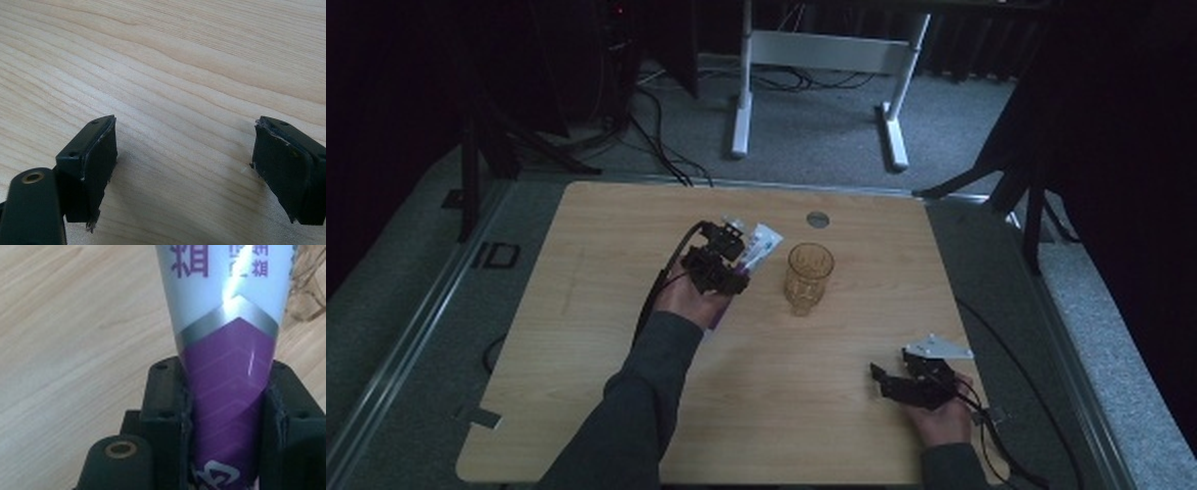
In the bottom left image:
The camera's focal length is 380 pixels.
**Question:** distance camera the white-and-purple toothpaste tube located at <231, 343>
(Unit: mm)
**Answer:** 80

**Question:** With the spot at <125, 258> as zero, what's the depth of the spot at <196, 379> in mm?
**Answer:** -186

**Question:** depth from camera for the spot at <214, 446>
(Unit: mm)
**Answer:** 85

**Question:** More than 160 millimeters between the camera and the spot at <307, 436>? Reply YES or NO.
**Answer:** NO

